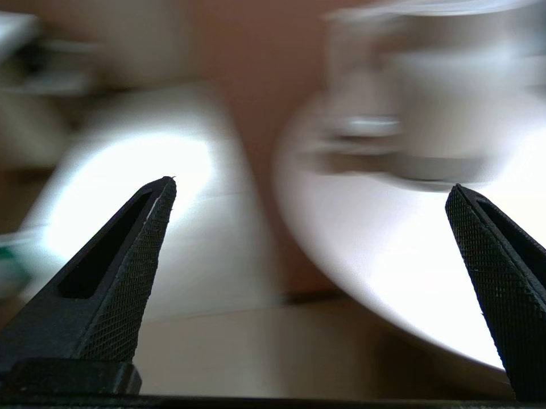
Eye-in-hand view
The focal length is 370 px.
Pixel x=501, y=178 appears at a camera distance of 40.6 centimeters.
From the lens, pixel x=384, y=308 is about 30.8 centimeters away.
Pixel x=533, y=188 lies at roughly 40.2 centimeters from the camera.
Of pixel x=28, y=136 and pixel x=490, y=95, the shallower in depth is pixel x=490, y=95.
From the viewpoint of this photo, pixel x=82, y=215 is 122.6 centimeters away.
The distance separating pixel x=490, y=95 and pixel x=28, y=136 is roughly 146.2 centimeters.
